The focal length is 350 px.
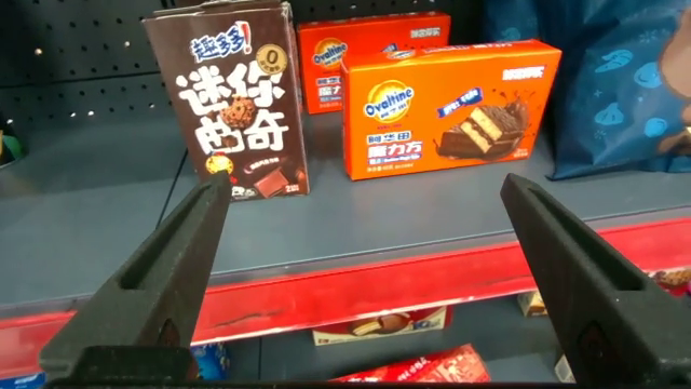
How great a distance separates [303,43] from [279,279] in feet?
0.89

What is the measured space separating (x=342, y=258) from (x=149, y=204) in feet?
0.63

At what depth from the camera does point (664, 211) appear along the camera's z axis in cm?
26.2

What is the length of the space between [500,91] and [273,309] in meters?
0.24

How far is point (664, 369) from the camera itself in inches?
2.39

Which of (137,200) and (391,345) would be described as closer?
(137,200)

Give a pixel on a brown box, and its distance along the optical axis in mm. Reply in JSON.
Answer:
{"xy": [233, 103], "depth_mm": 249}

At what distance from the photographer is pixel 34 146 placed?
418 mm

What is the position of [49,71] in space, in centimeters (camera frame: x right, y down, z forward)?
(-35.6, -14.6, 42.3)

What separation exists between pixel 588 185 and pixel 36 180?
526mm

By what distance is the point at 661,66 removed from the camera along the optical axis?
10.42 inches

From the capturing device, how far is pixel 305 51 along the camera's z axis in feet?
1.29

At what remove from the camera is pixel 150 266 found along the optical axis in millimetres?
82

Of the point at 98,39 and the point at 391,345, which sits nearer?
the point at 98,39

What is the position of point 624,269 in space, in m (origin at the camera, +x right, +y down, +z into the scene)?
(0.064, 0.018, 0.080)

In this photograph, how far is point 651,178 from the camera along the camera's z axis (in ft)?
0.97

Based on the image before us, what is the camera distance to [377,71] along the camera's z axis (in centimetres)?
25.8

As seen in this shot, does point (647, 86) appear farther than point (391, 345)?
No
